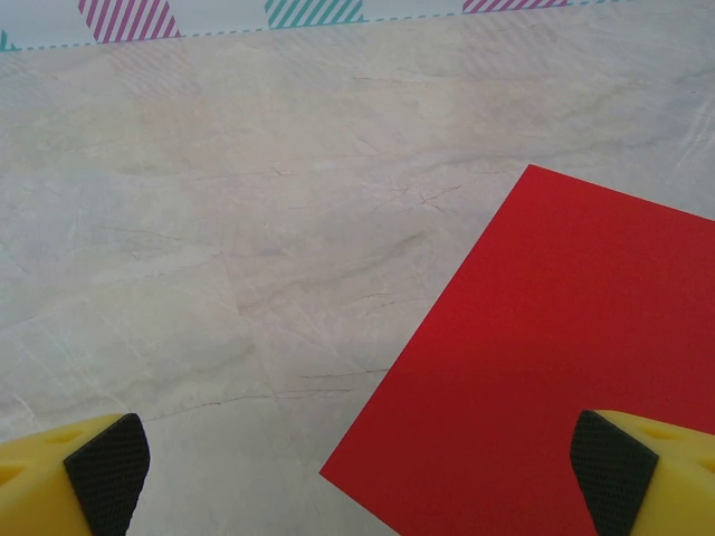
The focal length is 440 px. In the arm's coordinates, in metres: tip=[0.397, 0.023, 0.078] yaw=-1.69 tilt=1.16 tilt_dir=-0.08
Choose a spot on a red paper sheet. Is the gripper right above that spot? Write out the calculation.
Red paper sheet: pixel (577, 307)
Spot straight below the gripper: (378, 506)
Offset right in the picture: about 0.087 m
Offset up in the picture: about 0.073 m
Picture right, in the arm's axes = (cos(yaw), sin(yaw)) = (cos(-1.69), sin(-1.69)) = (-0.119, -0.993)
Picture up, in the arm's axes = (-sin(yaw), cos(yaw)) = (0.993, -0.119)
Move = offset right * picture right + offset up * picture up = 0.087 * (-0.119, -0.993) + 0.073 * (0.993, -0.119) = (0.062, -0.095) m
New position = tip + move = (0.397, 0.023) + (0.062, -0.095) = (0.459, -0.072) m
Length of the move = sqrt(0.062^2 + (-0.095)^2) = 0.113 m
Lined up (within 0.02 m)? 0.113 >= 0.02, so no
